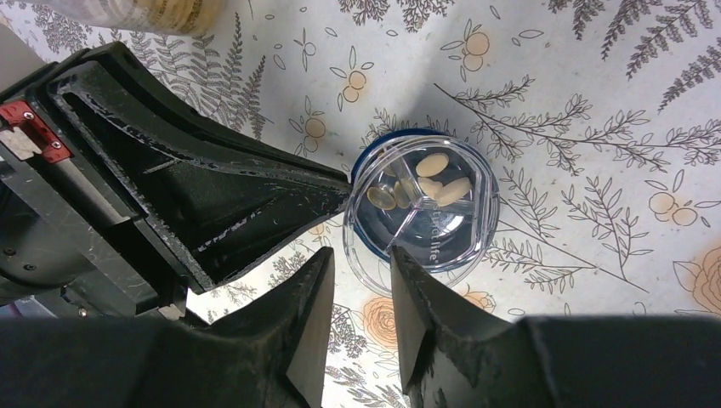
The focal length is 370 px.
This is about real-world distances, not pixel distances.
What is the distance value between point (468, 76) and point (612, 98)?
6.0 cm

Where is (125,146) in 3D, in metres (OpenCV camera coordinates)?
(-0.085, -0.022, 0.130)

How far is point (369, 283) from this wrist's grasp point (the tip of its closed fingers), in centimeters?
8.4

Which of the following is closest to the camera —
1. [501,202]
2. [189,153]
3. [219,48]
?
[189,153]

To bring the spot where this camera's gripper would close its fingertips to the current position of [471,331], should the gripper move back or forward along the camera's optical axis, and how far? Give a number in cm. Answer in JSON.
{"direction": "back", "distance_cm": 8.2}

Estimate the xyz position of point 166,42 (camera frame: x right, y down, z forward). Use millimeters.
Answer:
(-125, -105, 231)

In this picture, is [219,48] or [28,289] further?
[219,48]

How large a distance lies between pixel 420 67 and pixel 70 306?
16.30 inches

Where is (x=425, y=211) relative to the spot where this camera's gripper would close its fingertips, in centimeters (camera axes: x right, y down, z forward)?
(3.1, -1.7, 3.4)

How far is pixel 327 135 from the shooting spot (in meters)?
0.21

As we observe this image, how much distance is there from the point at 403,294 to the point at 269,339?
2.11 inches

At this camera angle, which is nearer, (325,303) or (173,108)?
(325,303)

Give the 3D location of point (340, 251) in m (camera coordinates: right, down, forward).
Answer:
(-0.015, 0.027, 0.229)

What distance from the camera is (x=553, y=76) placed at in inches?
6.19

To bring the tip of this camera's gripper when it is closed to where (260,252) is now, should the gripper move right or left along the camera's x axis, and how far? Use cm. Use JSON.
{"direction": "left", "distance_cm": 4.8}

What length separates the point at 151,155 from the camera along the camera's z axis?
136 mm

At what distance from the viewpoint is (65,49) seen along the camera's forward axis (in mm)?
268

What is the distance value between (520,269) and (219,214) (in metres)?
0.15

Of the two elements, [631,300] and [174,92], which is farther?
[174,92]

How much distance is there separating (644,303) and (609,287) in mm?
16

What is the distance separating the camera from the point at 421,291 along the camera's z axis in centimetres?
9.3

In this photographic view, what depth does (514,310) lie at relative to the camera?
0.20 m

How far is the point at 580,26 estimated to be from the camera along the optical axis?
14.8cm

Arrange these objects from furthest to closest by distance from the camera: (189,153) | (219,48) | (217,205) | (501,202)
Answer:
(219,48) → (501,202) → (217,205) → (189,153)

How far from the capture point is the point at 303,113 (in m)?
0.21

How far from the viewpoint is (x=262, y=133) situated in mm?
225

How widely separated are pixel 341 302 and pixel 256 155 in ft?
0.40
